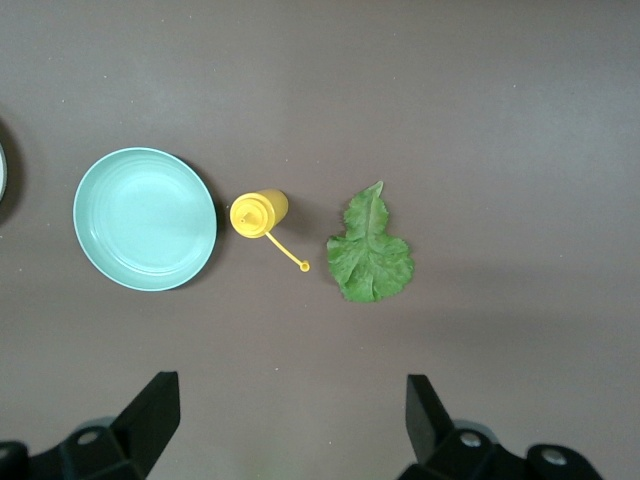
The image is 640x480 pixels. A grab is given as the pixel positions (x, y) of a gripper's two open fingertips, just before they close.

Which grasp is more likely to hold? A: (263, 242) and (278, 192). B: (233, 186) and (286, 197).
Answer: A

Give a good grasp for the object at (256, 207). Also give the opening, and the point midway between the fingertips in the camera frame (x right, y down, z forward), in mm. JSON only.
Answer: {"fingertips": [[226, 231], [290, 202]], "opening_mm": 78, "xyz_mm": [-70, -26, 423]}

